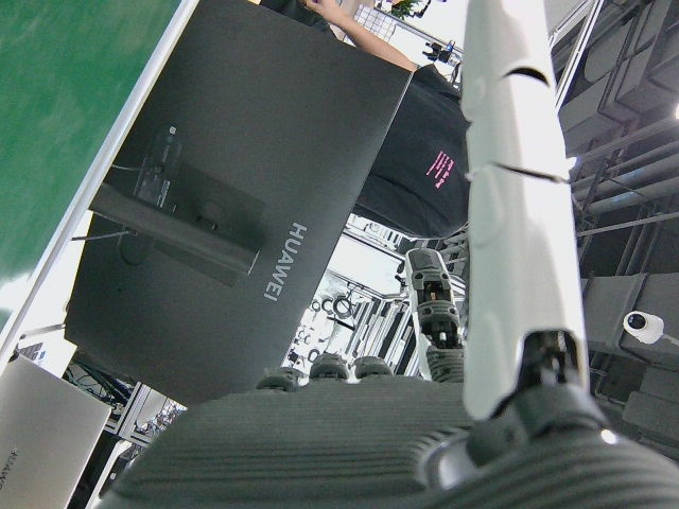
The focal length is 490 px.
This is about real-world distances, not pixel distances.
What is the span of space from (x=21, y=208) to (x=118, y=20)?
8.6 centimetres

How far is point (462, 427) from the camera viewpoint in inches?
3.20

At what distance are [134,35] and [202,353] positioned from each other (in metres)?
0.506

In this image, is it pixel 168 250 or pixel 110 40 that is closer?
pixel 110 40

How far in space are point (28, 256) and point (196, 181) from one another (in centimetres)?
41.0

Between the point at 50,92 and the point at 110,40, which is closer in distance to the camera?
the point at 50,92

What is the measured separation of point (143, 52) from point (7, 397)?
683 millimetres

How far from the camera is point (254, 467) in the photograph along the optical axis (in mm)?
75

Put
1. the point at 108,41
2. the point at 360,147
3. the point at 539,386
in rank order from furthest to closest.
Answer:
the point at 360,147
the point at 108,41
the point at 539,386

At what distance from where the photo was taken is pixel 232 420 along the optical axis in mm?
84

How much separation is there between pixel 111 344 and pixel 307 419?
692 mm

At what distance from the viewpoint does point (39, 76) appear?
0.172 metres

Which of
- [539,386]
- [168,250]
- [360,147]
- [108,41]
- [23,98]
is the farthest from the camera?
[168,250]

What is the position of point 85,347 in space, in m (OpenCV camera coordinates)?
(-0.367, 0.128, 0.707)

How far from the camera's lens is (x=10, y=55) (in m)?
0.154

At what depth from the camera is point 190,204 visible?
2.040ft

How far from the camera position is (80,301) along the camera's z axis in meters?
0.687

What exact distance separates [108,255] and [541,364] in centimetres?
67.9

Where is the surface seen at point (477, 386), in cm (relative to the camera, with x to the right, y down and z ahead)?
(2.1, 2.0, 7.6)

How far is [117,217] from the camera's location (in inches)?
21.05

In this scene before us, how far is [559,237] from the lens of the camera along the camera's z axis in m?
0.076

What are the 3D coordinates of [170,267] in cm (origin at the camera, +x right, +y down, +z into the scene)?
(-22.3, 1.3, 64.3)

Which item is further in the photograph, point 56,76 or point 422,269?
point 422,269
